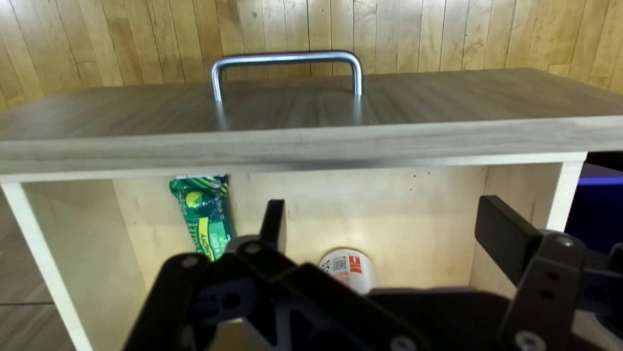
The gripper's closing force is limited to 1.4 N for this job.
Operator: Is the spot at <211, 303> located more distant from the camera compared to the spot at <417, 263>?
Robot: No.
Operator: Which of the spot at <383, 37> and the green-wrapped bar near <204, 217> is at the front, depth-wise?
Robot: The green-wrapped bar near <204, 217>.
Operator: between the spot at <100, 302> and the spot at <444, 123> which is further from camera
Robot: The spot at <100, 302>.
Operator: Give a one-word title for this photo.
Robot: Drawer
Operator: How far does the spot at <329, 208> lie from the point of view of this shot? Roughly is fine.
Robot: 0.33 m.
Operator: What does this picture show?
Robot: A robot gripper is over an open drawer that holds a green packet and a white round item with a printed label, with a wooden floor beyond.
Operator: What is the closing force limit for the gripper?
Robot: The closing force limit is 1.4 N.
